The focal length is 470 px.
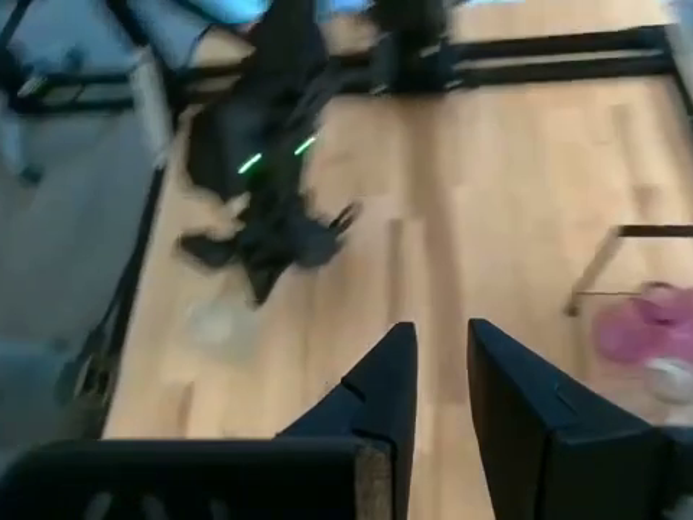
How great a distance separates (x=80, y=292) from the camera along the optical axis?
1.558 metres

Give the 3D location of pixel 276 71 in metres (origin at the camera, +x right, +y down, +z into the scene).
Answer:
(-0.058, -0.160, 0.405)

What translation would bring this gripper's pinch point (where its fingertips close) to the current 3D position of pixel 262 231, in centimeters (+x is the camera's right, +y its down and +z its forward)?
(-10.2, -4.6, 35.7)

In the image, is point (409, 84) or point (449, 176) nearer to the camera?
point (449, 176)

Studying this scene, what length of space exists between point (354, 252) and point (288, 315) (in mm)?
112

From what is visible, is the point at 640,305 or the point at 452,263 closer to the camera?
the point at 640,305

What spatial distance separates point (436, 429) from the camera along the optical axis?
1.581ft

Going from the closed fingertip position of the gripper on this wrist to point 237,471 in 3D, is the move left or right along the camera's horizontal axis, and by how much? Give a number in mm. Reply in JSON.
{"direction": "left", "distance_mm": 30}

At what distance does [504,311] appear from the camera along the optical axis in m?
0.524

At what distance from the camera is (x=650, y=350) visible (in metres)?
0.355

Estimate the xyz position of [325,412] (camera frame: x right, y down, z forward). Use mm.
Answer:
(-3, 21, 65)

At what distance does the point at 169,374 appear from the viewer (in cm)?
56.3

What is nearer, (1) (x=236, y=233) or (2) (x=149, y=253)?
(1) (x=236, y=233)

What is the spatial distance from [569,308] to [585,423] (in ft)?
1.662

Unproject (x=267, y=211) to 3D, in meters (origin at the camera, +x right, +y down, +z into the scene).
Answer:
(-0.073, -0.046, 0.456)

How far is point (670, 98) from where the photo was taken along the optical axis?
0.612 meters

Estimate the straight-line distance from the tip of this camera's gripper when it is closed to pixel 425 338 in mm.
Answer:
431

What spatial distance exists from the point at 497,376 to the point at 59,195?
2.019 m

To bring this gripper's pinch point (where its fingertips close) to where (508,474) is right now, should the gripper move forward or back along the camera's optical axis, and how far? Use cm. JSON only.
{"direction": "back", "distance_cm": 3.6}

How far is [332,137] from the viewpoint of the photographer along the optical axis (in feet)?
2.234

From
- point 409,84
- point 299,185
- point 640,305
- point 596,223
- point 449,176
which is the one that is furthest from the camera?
point 409,84

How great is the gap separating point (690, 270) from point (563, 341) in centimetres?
17.7

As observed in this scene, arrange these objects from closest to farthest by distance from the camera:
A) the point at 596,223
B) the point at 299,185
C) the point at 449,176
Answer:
the point at 299,185
the point at 596,223
the point at 449,176

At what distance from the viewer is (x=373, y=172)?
2.104ft

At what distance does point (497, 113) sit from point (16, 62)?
71.4cm

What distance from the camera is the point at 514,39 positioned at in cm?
70.1

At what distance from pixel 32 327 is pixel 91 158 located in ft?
2.134
